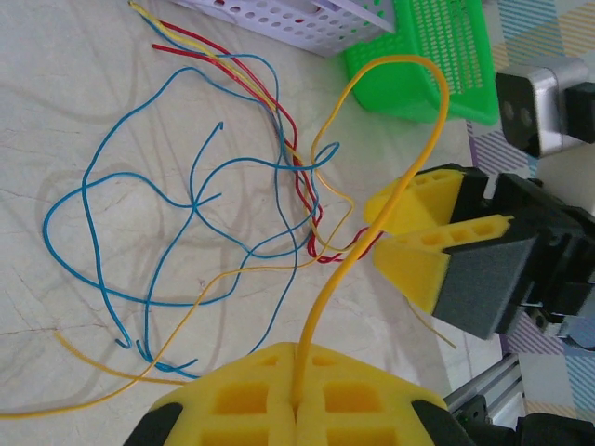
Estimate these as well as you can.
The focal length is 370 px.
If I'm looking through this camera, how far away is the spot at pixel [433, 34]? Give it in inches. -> 21.7
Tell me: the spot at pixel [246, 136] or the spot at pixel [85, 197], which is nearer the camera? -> spot at pixel [85, 197]
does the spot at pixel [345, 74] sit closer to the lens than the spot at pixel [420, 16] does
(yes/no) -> Yes
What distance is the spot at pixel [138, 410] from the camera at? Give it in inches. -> 8.3
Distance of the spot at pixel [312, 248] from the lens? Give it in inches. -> 13.1
